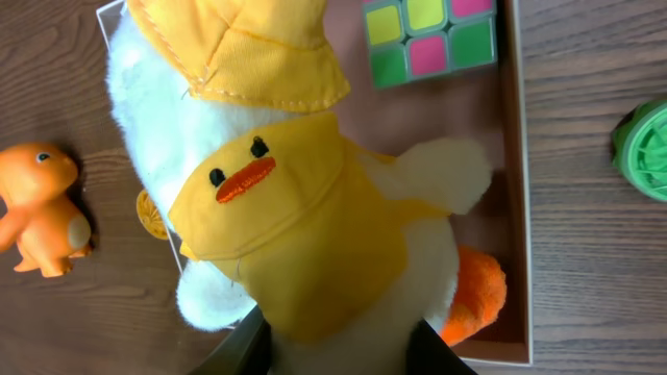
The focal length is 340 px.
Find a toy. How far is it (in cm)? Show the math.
Position in the image: (45, 224)
Opposite edges: (45, 144), (45, 276)
Size in the image = 276 − 144 = 132 px
True size ≈ 14.0 cm
Distance from the camera = focal length × true size / size in the image = 340 × 14.0 / 132 = 36.1 cm
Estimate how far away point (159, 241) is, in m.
0.353
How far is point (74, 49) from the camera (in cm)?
31.9
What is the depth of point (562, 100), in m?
0.186
